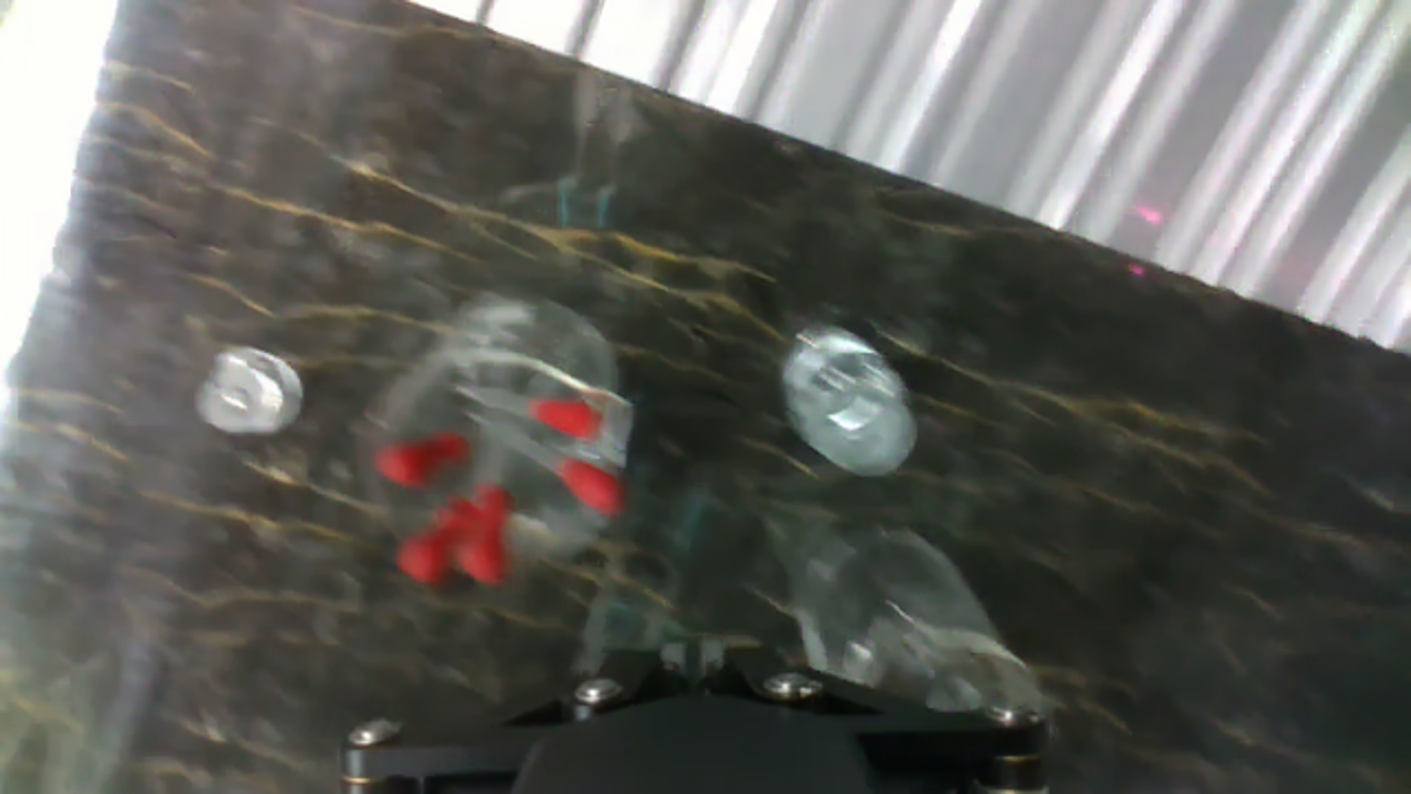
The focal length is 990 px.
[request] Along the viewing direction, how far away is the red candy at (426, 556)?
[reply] Looks like 0.489 meters.
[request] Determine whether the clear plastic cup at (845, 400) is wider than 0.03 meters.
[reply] Yes
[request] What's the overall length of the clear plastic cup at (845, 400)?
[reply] around 0.080 meters
